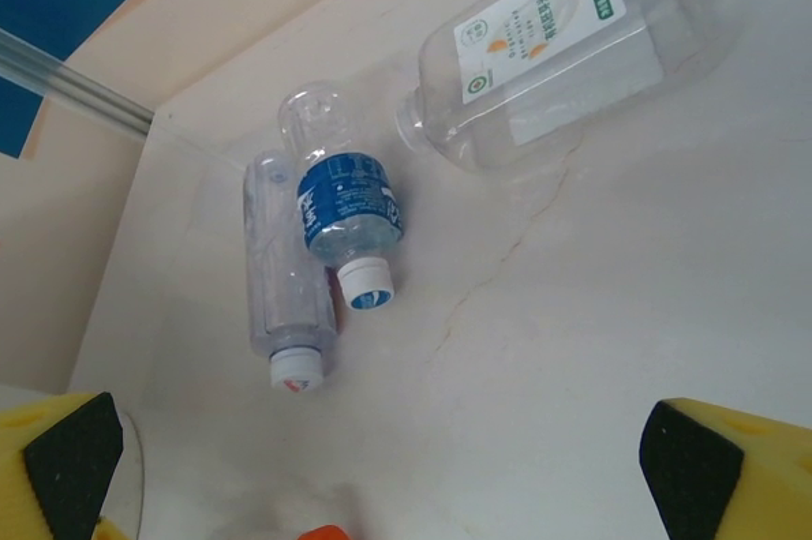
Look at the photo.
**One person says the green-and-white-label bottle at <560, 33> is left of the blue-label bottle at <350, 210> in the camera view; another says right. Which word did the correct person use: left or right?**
Right.

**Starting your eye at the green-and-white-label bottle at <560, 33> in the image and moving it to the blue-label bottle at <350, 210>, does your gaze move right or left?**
Left.

